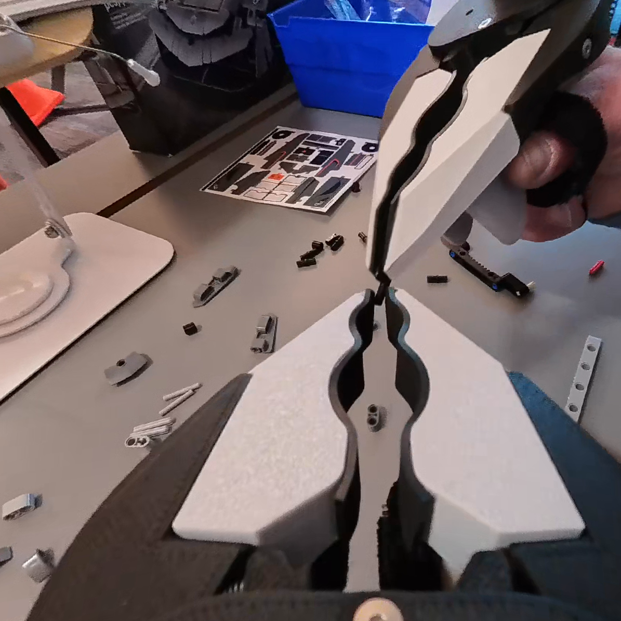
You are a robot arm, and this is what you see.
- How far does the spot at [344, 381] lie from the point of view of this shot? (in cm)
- 9.9 cm.
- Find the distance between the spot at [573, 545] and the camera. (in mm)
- 53 mm.
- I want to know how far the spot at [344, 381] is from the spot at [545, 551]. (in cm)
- 5.5 cm.
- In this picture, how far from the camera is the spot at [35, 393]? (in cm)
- 33.1 cm.
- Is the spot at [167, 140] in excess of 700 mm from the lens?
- No.
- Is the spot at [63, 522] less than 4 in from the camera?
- No.
